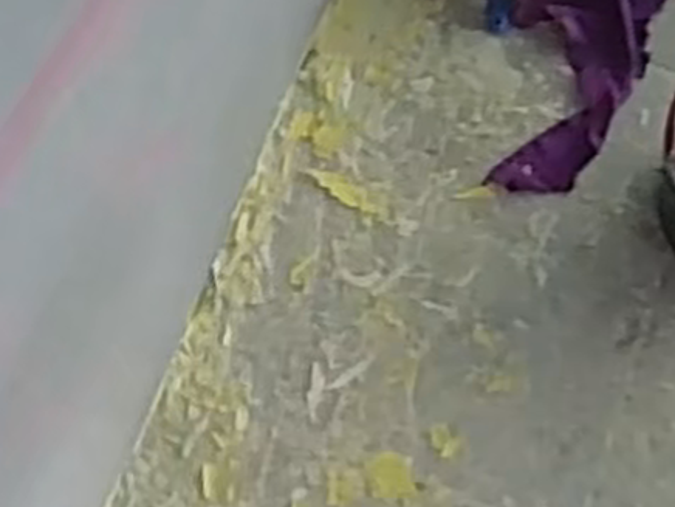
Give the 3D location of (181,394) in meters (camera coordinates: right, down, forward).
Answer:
(-0.183, 0.165, 1.461)

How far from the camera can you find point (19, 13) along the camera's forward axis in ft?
1.85

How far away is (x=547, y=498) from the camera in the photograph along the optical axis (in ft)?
4.83

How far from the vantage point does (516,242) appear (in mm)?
1536

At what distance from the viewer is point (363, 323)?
149.4 centimetres

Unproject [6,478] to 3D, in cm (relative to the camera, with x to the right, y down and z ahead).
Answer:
(-24.8, 16.8, 92.4)

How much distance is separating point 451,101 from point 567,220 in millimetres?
204

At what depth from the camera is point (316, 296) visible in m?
1.50

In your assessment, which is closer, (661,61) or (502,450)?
(502,450)

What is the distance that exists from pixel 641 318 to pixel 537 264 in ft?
0.44

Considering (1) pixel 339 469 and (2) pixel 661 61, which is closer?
(1) pixel 339 469

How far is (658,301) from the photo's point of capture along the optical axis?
5.004 feet

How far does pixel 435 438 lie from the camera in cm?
147.6

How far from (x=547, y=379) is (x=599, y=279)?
0.14 metres

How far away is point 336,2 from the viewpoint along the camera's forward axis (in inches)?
62.17

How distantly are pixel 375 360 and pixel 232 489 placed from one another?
0.22 meters

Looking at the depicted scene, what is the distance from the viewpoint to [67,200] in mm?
785

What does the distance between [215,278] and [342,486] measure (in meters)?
0.28

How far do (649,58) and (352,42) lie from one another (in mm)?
369

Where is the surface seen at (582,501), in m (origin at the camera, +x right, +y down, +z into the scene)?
(0.275, 0.279, 1.476)
